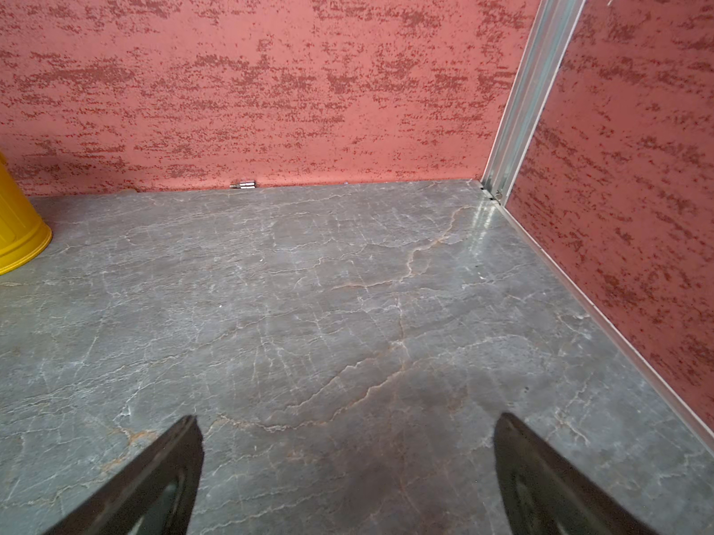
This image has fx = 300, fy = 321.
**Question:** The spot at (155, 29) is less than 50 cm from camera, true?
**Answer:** Yes.

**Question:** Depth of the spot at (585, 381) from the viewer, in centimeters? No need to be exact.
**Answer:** 23 cm.

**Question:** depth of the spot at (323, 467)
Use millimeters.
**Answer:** 179 mm.

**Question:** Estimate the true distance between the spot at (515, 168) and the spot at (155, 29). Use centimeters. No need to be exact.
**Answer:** 48 cm.

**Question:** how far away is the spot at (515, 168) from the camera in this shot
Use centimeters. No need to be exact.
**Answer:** 46 cm.

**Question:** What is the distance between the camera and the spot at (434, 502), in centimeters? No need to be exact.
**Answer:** 17 cm.

